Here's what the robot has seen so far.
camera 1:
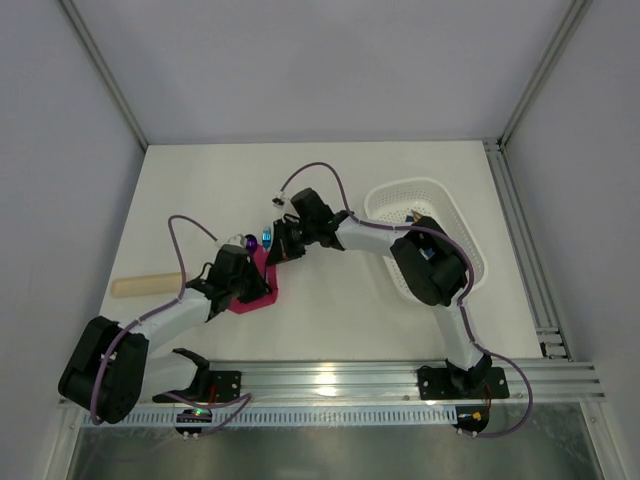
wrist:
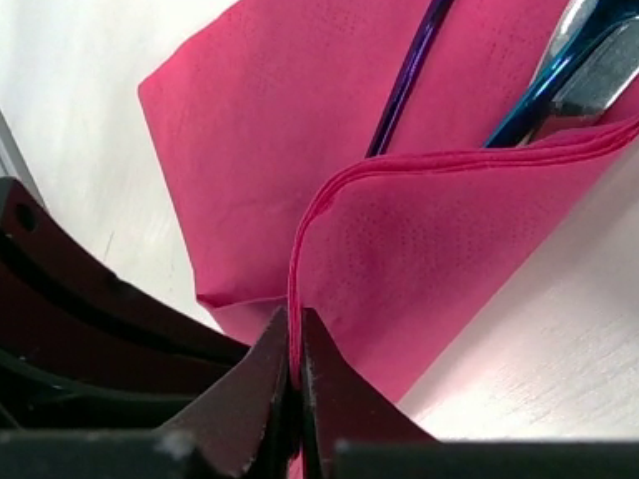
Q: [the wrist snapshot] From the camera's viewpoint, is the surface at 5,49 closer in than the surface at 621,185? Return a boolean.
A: False
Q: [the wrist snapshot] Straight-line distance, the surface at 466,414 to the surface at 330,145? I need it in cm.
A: 9.2
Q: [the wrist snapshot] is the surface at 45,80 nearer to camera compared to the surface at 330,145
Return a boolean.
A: False
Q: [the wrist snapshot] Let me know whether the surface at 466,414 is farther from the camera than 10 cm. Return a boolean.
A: True
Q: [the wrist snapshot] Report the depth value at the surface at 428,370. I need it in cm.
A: 19.7
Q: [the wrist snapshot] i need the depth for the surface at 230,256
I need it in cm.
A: 26.2
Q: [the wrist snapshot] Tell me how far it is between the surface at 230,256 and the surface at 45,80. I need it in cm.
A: 19.1
